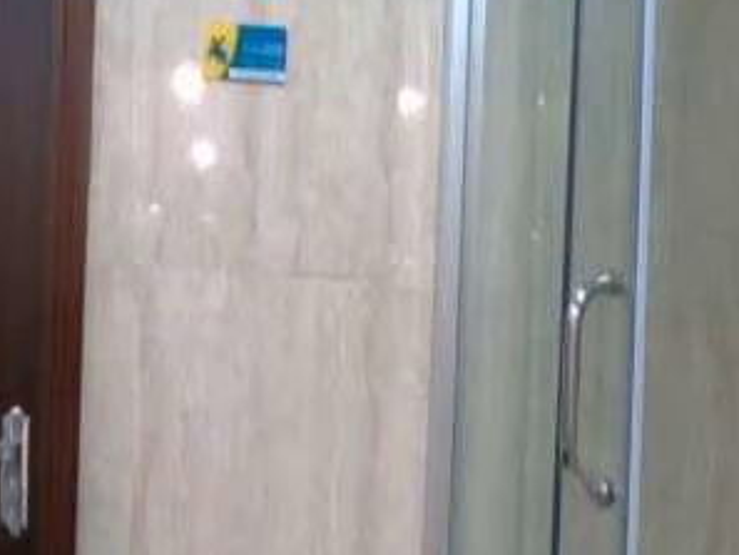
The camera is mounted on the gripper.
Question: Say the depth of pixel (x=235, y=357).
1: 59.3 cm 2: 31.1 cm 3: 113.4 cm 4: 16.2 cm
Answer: 3

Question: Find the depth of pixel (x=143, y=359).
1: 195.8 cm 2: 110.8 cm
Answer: 2

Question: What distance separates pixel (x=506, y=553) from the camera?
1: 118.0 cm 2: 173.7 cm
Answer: 1

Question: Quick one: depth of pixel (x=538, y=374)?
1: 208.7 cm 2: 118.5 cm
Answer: 2

